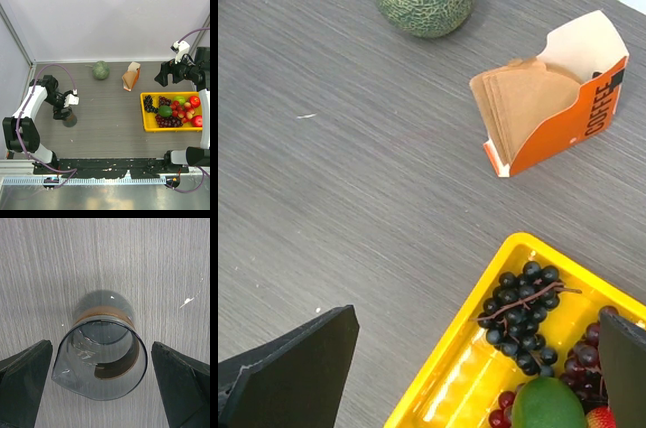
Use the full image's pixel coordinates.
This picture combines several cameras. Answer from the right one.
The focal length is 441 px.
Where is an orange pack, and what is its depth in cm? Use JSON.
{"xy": [576, 112], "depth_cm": 43.2}
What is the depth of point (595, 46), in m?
0.40
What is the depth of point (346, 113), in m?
0.54
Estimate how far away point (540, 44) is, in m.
0.53
